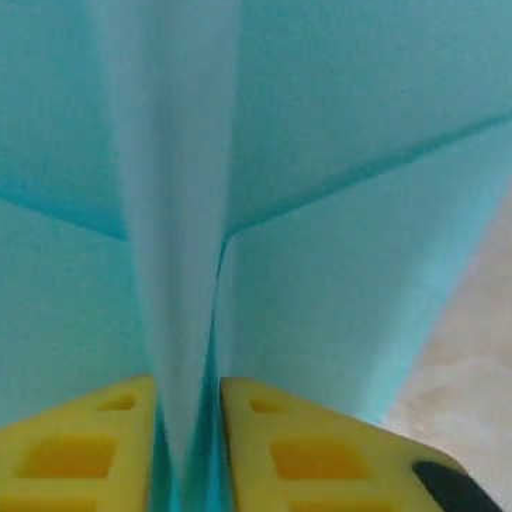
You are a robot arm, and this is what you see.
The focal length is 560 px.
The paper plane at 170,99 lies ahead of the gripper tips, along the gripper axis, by 0.017 m.
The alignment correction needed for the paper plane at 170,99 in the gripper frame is 0.004 m to the left and 0.048 m up.
